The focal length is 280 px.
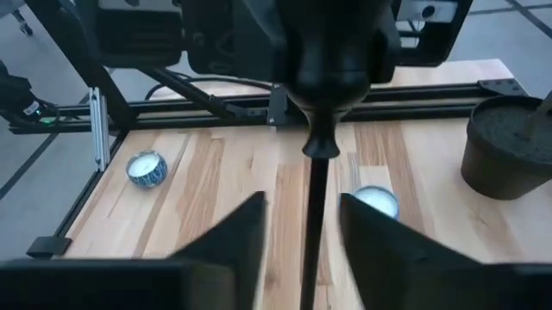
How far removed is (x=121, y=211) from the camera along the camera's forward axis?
443 millimetres

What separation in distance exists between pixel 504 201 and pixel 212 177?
42.4 cm

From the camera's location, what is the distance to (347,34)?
8.1 cm

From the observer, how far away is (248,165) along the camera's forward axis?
474 mm

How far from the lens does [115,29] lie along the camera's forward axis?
0.137 m

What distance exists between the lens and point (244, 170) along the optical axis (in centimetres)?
46.8

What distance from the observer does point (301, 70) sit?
0.283ft

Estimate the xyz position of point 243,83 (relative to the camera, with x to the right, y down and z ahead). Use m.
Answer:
(-0.072, -0.162, 0.621)

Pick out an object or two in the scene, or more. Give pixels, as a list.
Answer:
- thin stem [314, 207]

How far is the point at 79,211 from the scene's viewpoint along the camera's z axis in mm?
453

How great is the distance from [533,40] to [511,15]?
0.421 meters

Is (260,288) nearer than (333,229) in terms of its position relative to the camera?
Yes

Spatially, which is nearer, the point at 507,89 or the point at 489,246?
the point at 489,246

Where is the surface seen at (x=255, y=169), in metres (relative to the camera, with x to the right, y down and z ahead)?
(-0.034, 0.022, 0.468)

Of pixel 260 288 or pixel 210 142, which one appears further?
pixel 210 142

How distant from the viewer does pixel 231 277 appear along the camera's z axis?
0.057 m

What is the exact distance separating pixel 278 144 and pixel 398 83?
26.9 cm

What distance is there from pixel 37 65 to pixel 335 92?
3.137 m
